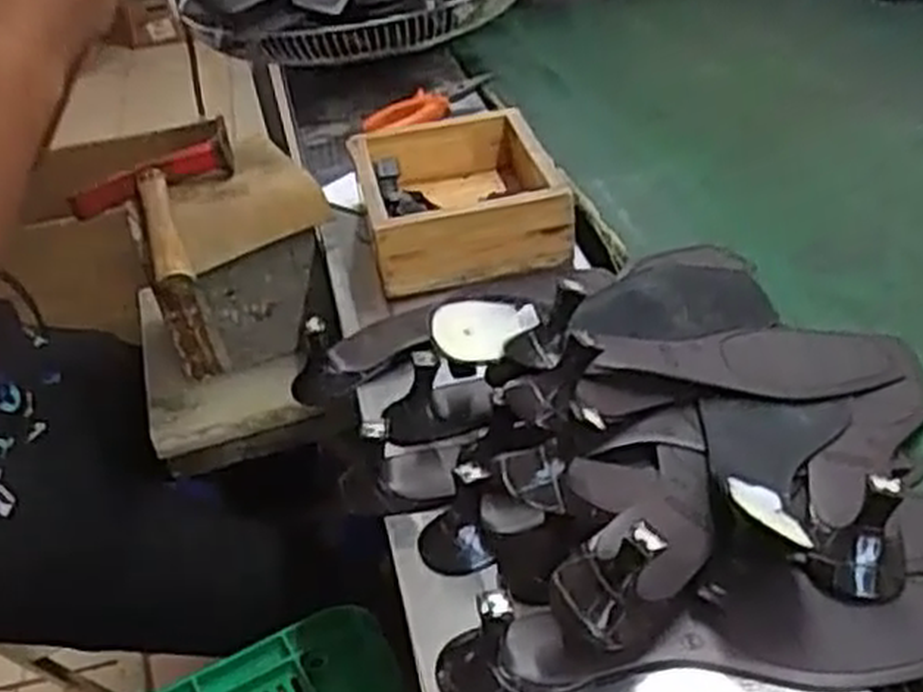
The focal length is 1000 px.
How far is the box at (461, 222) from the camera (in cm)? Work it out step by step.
Opposite edges: (366, 228), (571, 187)
Physical size ≈ 16.9 cm
Apparent size = sqrt((571 - 366)^2 + (228 - 187)^2) = 209 px
Distance from the camera = focal length * physical size / apparent size = 1000 * 16.9 / 209 = 80.9 cm
